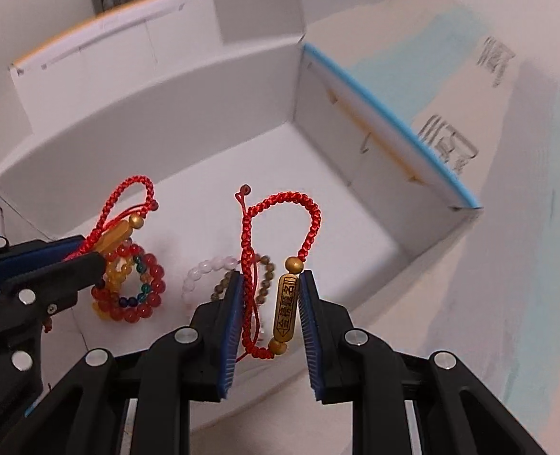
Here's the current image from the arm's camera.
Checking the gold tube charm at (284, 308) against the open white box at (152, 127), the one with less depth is the gold tube charm.
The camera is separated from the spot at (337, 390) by 6.7 centimetres.
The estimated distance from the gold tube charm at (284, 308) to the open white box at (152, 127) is 20.9 centimetres.
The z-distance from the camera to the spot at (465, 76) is 51.1 centimetres.
